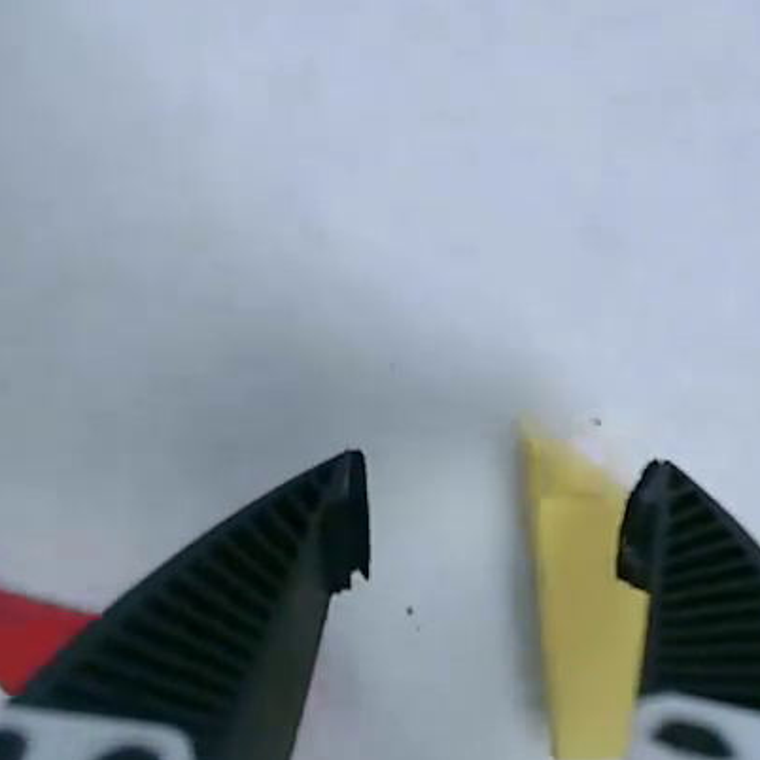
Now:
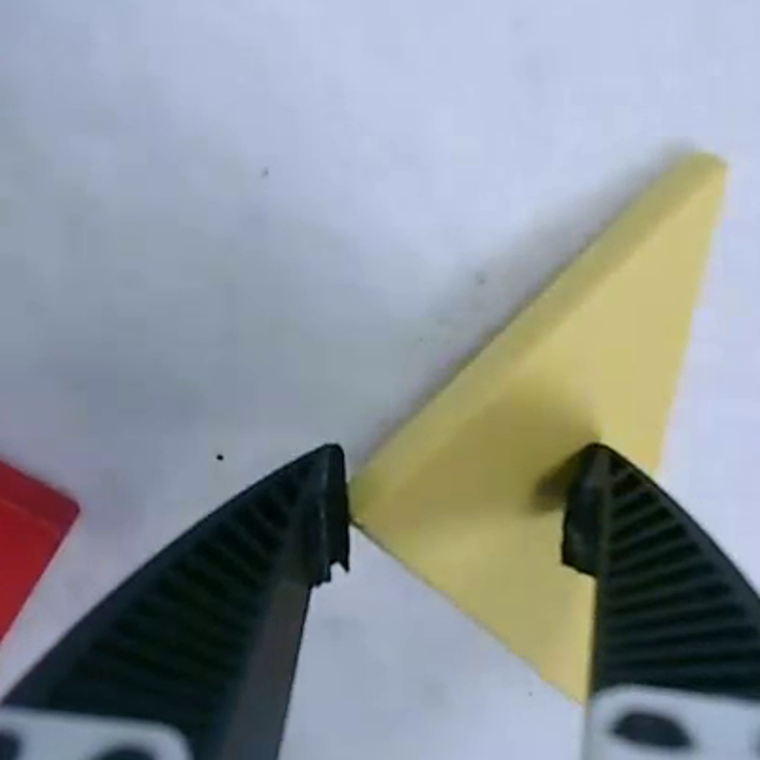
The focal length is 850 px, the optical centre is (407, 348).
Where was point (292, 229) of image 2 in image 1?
[418, 419]
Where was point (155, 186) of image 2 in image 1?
[299, 415]
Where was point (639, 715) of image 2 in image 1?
on the gripper
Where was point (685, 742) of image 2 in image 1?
on the gripper
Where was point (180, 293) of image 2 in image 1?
hidden
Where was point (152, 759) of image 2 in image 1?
on the gripper
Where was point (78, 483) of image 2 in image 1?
hidden
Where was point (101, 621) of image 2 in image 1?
on the gripper
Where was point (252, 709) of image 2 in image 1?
on the gripper
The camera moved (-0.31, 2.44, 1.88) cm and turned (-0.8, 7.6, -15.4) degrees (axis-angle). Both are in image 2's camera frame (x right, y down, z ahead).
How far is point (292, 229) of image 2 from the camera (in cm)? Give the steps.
In image 1: (418, 419)
Lens distortion: small
Without the rotation = (418, 419) rotated by (0.8, -7.6, 15.4) degrees = (288, 393)
Disparity in y = 393 - 229 = 164 px
Pixels from centre = 393 - 348 = 45 px
Depth = (focal length * move down - pixels from centre * move ahead) / disparity = (850 * 2.44 - 45 * 1.88) / 164 = (2074 - 84.6) / 164 = 1989.4 / 164 = 12.1 cm
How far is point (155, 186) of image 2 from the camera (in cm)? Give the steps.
In image 1: (299, 415)
Lens distortion: small
Without the rotation = (299, 415) rotated by (0.8, -7.6, 15.4) degrees = (170, 358)
Disparity in y = 358 - 186 = 172 px
Pixels from centre = 358 - 348 = 10 px
Depth = (focal length * move down - pixels from centre * move ahead) / disparity = (850 * 2.44 - 10 * 1.88) / 172 = (2074 - 18.8) / 172 = 2055.2 / 172 = 11.9 cm
